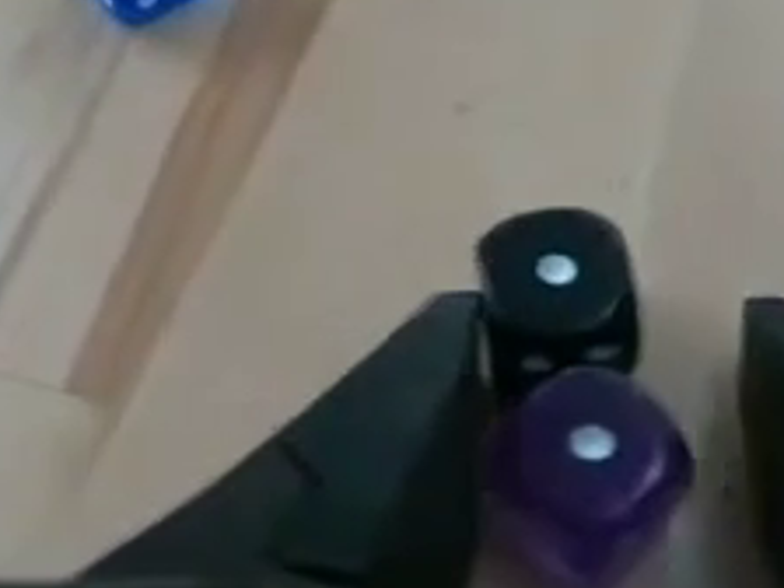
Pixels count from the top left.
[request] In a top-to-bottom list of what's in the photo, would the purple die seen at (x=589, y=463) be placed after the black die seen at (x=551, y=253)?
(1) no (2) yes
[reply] (2) yes
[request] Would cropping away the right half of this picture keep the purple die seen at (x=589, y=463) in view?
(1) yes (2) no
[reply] (2) no
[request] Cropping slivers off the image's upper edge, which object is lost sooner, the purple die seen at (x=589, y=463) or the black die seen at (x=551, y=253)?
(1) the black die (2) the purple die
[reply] (1) the black die
